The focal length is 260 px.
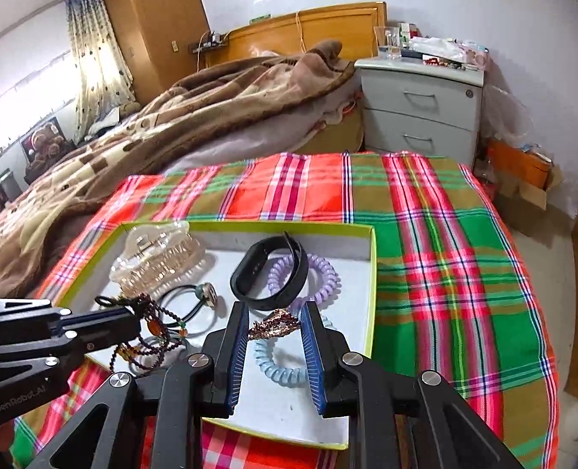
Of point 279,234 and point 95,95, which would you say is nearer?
point 279,234

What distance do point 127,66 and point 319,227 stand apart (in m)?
2.67

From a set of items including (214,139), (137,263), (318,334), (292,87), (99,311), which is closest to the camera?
(318,334)

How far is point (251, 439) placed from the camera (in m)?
0.12

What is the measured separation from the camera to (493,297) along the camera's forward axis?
15.5 cm

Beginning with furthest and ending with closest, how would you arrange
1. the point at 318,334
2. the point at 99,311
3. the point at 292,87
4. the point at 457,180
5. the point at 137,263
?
the point at 292,87
the point at 457,180
the point at 137,263
the point at 99,311
the point at 318,334

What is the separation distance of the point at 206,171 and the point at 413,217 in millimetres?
300

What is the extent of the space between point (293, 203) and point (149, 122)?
986mm

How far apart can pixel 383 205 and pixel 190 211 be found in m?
0.22

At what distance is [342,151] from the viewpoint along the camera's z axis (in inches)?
32.32

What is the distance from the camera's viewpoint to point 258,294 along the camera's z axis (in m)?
0.20

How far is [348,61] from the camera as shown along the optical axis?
2.575ft

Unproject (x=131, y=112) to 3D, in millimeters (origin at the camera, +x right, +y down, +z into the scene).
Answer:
(-1408, -1134, 1888)

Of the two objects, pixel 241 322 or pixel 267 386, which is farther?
pixel 267 386

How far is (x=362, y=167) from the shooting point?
0.31 m

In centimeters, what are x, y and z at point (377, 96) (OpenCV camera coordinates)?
(28.7, -43.8, 71.8)

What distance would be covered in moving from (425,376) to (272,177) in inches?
10.98

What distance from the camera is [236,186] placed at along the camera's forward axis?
0.31 meters

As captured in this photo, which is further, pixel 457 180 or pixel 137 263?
pixel 457 180

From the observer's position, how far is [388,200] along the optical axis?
261 mm

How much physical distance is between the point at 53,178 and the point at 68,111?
139.1cm

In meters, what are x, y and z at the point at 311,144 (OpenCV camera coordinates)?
(0.068, -0.262, 0.730)

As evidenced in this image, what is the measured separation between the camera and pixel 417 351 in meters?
0.14
